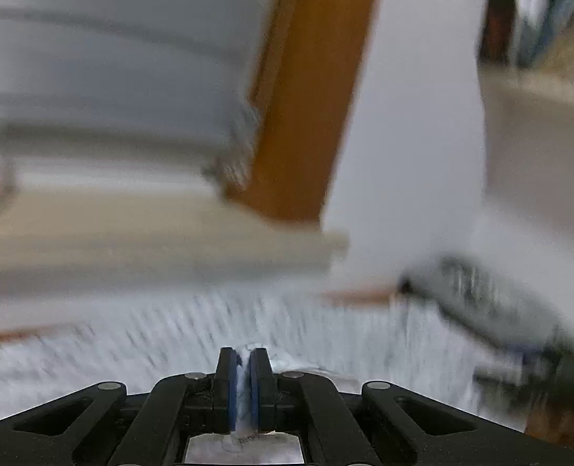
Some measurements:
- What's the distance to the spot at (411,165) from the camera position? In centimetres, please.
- Approximately 59.5 cm.
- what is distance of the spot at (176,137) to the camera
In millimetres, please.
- Approximately 446 mm.
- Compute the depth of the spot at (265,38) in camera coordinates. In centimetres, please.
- Approximately 43.5 cm.
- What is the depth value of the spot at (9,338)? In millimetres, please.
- Approximately 284 mm.
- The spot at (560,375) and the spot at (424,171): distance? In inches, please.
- Approximately 15.5 in.
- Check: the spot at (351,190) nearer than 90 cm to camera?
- Yes.
